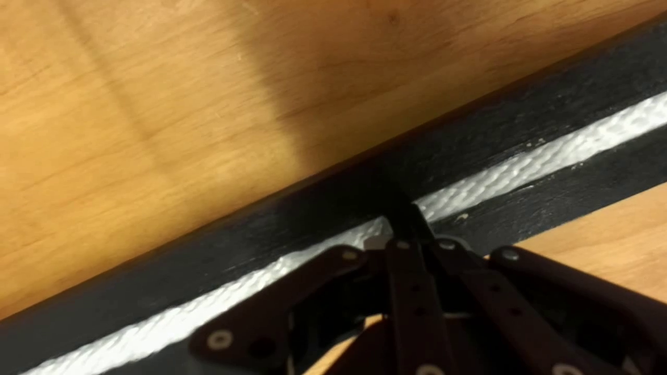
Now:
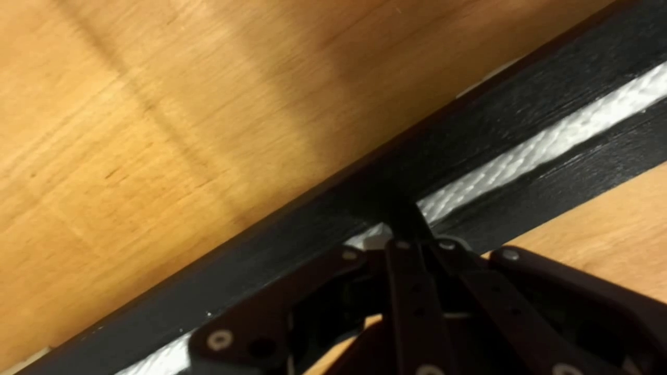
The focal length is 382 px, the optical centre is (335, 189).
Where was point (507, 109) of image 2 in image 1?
[267, 231]
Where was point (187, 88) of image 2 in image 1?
[16, 155]
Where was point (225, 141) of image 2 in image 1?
[53, 207]
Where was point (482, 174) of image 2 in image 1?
[249, 282]
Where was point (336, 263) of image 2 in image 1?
on the gripper
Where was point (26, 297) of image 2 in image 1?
out of view
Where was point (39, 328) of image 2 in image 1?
out of view
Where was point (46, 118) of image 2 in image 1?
out of view
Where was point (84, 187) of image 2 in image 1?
out of view
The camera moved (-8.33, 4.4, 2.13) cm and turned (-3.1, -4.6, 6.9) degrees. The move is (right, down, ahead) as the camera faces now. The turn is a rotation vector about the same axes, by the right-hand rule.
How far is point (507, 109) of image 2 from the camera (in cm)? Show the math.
Same point in image 1: (267, 231)
Lens distortion: small
With the camera's turn undone = (267, 231) rotated by (3.1, 4.6, -6.9) degrees = (303, 216)
Parallax in x = 303 - 507 = -204 px
Pixels from centre = 303 - 335 = -32 px
Depth = (focal length * move right - pixels from centre * move ahead) / parallax = (382 * (-8.33) - (-32) * 2.13) / (-204) = (-3182.06 - (-68.16)) / (-204) = -3113.9 / (-204) = 15.3 cm
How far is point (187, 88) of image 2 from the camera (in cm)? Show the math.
Same point in image 1: (16, 155)
Lens distortion: small
With the camera's turn undone = (16, 155) rotated by (3.1, 4.6, -6.9) degrees = (61, 171)
Parallax in x = 61 - 187 = -126 px
Pixels from centre = 61 - 335 = -274 px
Depth = (focal length * move right - pixels from centre * move ahead) / parallax = (382 * (-8.33) - (-274) * 2.13) / (-126) = (-3182.06 - (-583.62)) / (-126) = -2598.44 / (-126) = 20.6 cm
